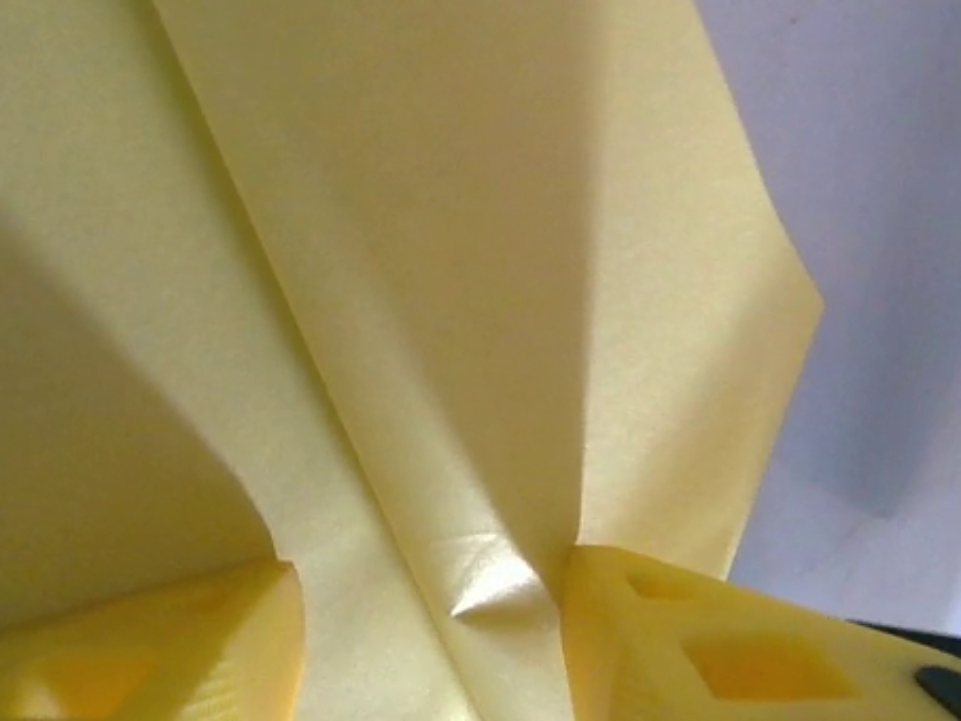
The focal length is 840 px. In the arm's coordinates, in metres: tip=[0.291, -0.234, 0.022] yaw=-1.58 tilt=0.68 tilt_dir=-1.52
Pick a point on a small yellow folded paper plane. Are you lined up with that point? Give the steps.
Small yellow folded paper plane: pixel (418, 196)
Spot straight below the gripper: (376, 557)
Error right in the picture ≈ 0.007 m
Error up in the picture ≈ 0.044 m
Picture right, in the arm's axes = (cos(yaw), sin(yaw)) = (cos(-1.58), sin(-1.58)) = (-0.009, -1.000)
Picture up, in the arm's axes = (-sin(yaw), cos(yaw)) = (1.000, -0.009)
Move = error right · picture right + error up · picture up = 0.007 · (-0.009, -1.000) + 0.044 · (1.000, -0.009) = (0.044, -0.007) m
Goal = tip + move = (0.291, -0.234) + (0.044, -0.007) = (0.335, -0.241) m
Distance to move = √(0.044² + (-0.007)²) = 0.045 m
Lined up (within 0.02 m)? 0.045 ≥ 0.02, so no
